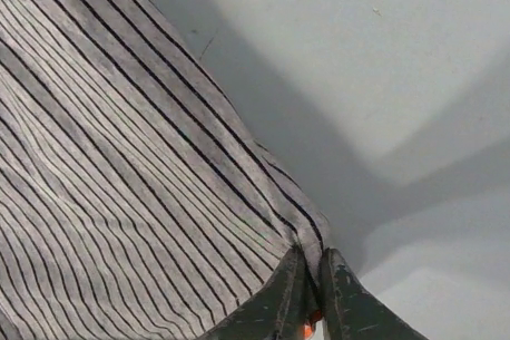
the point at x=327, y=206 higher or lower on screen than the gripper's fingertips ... higher
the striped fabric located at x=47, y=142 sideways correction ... 4.0 inches to the left
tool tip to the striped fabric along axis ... 2.0 inches
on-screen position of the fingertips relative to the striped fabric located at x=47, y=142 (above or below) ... below
